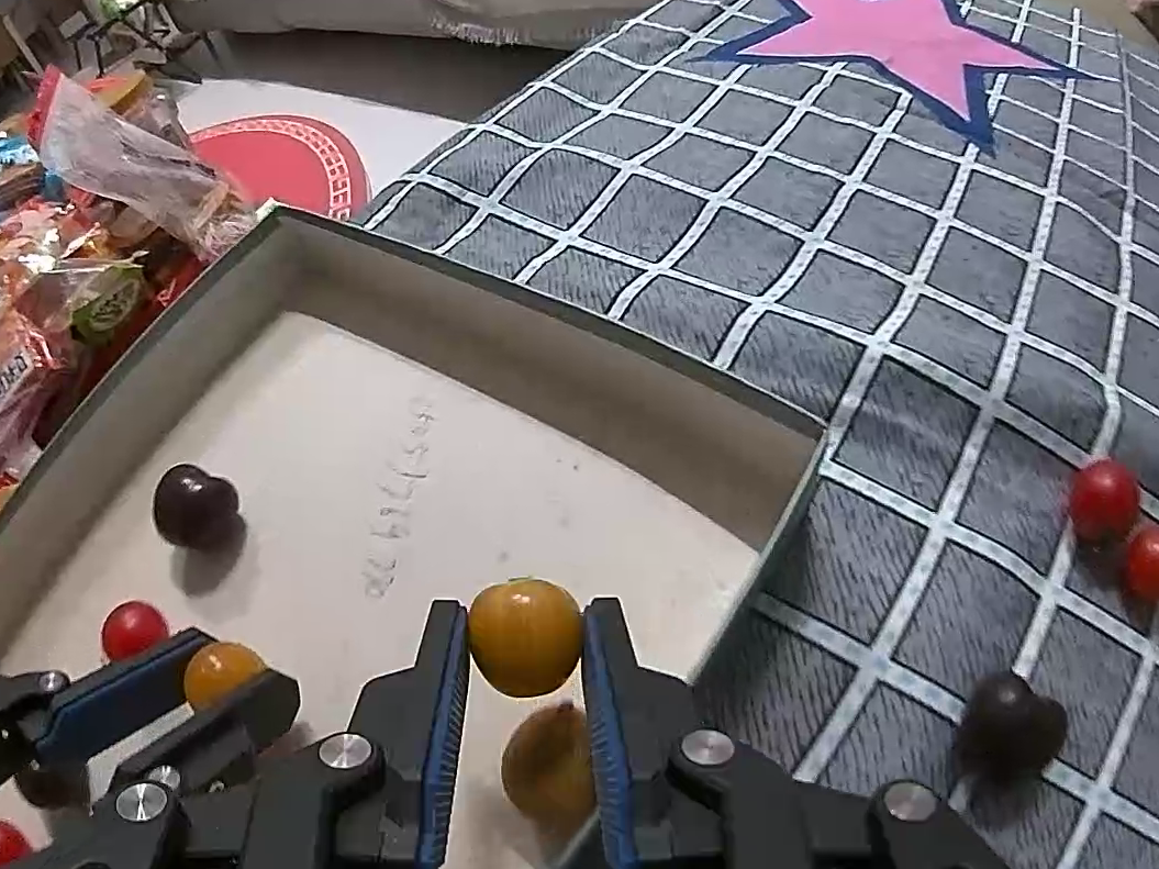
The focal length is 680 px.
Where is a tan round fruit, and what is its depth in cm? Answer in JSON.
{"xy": [527, 632], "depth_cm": 10.9}
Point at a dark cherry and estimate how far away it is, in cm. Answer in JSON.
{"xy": [1010, 731], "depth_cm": 10.7}
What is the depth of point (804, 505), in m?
0.15
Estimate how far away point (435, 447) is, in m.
0.20
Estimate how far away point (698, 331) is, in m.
0.20
